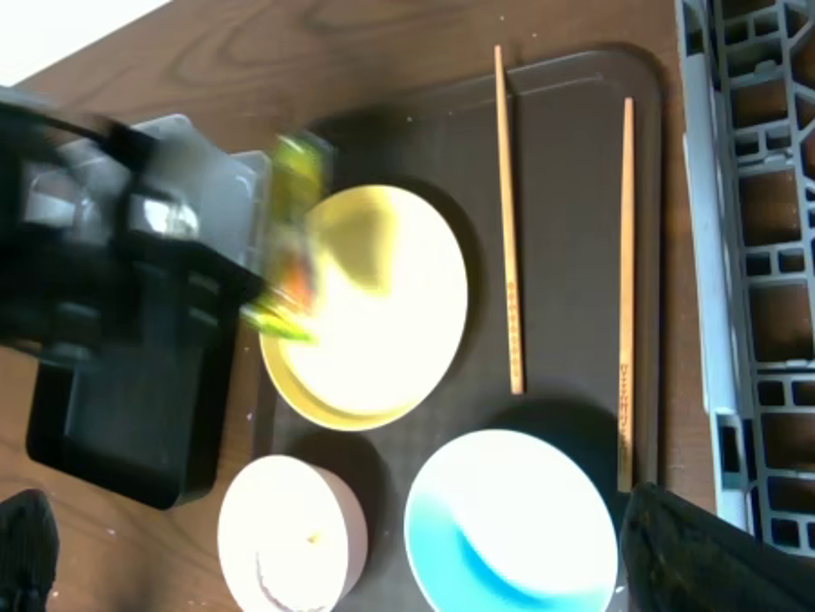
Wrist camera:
the bowl at <290, 531> offset left or right of the fingertips	left by 31 mm
the bowl at <290, 531> offset from the fingertips along pointing direction	277 mm
